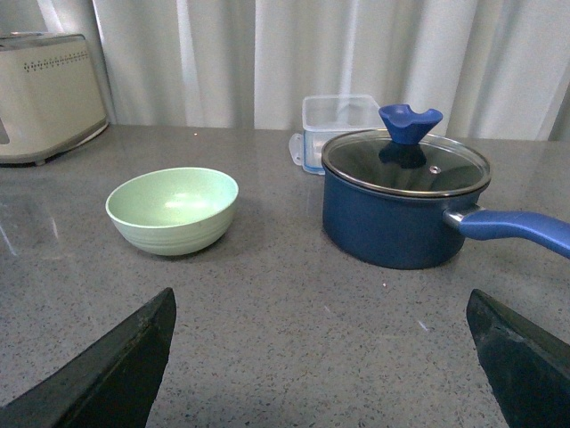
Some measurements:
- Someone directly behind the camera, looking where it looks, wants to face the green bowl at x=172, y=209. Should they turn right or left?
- left
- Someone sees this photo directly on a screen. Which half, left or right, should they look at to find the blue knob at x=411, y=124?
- right
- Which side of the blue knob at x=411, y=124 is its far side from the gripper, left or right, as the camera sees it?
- right
